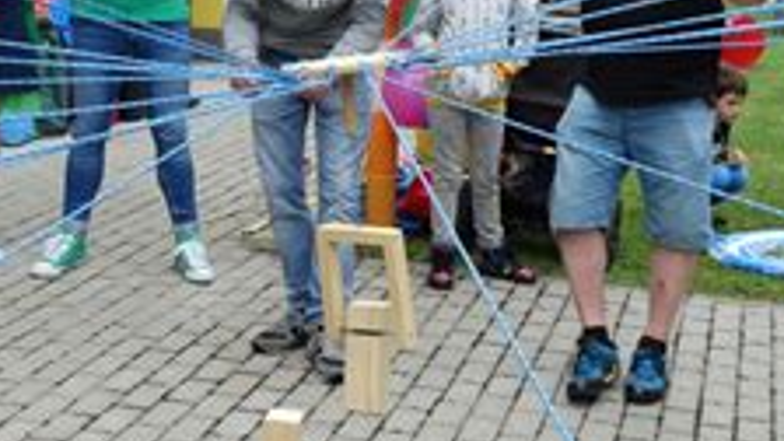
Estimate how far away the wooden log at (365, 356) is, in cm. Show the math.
Edge pixels: (369, 298), (367, 414)
Actual span ≈ 33.3 cm
Apparent span = sqrt((369 - 367)^2 + (414 - 298)^2) = 116 px
Focal length ≈ 1570 px
Depth = focal length * actual span / apparent span = 1570 * 33.3 / 116 = 450.7 cm
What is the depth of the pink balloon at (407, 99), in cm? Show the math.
Edge pixels: (404, 70), (404, 128)
Actual span ≈ 25.6 cm
Apparent span = 128 - 70 = 58 px
Depth = focal length * actual span / apparent span = 1570 * 25.6 / 58 = 693.0 cm
